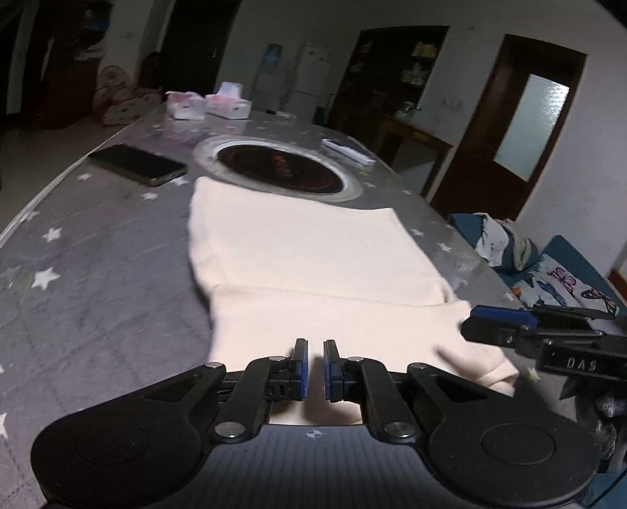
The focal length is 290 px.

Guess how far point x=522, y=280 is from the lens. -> About 1.22 m from the camera.
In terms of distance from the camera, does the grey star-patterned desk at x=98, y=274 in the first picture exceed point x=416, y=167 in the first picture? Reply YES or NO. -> NO
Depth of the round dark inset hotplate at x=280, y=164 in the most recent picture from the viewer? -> It's roughly 0.51 m from the lens.
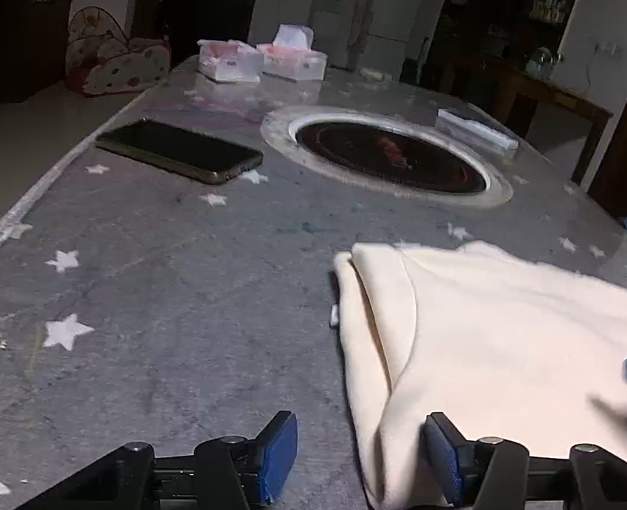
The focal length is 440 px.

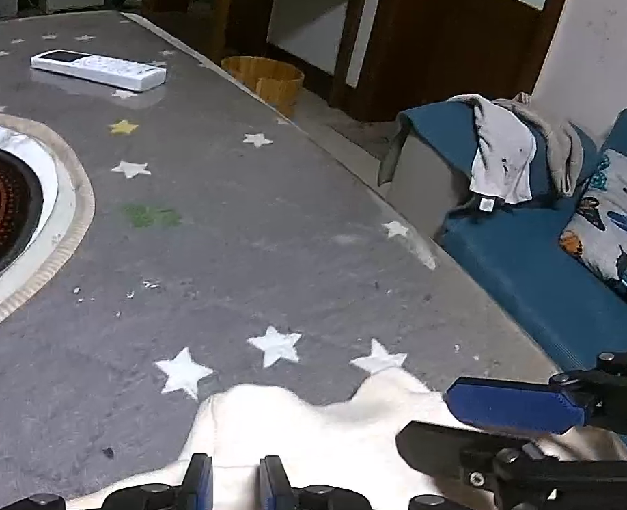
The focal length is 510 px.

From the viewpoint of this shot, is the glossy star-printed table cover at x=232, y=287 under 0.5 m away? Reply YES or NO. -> YES
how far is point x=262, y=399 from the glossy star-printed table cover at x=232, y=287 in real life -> Roughly 0.09 m in a straight line.
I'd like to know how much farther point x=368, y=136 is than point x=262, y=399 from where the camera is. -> About 2.12 m.
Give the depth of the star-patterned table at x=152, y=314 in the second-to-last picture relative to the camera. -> That's 0.21 m.
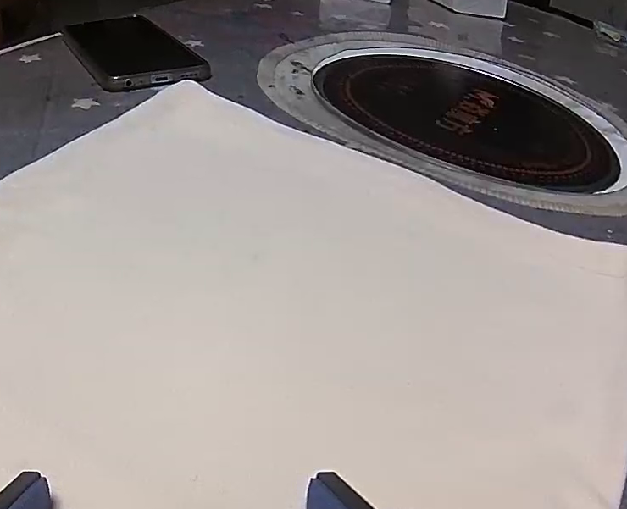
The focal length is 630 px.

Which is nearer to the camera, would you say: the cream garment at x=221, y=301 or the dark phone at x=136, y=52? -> Should be the cream garment.
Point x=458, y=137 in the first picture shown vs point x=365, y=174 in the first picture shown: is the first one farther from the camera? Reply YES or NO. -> YES
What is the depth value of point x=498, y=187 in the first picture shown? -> Point x=498, y=187 in the first picture shown sits about 2.04 m away.
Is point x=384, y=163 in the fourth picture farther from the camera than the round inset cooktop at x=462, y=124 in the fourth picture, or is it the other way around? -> My answer is the round inset cooktop at x=462, y=124 in the fourth picture.
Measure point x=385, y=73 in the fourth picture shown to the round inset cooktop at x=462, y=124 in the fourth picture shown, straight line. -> Around 0.10 m, point to point.
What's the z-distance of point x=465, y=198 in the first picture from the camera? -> I'd say 2.37 m.
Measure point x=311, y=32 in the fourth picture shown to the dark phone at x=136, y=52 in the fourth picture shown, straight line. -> Roughly 0.19 m in a straight line.
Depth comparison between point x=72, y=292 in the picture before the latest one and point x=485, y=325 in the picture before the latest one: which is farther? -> point x=485, y=325 in the picture before the latest one
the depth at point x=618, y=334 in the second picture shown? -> Looks like 0.24 m.
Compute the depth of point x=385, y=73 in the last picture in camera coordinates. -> It's 0.50 m away.
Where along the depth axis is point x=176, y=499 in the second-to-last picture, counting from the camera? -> Maybe 0.10 m.
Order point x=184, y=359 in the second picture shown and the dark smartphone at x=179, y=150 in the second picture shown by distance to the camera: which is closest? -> Going with point x=184, y=359 in the second picture shown.
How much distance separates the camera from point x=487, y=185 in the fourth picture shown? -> That's 0.35 m.
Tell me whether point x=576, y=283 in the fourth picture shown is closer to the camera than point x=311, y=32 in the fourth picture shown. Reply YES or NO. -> YES
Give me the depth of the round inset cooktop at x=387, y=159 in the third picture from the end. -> Its depth is about 0.50 m.
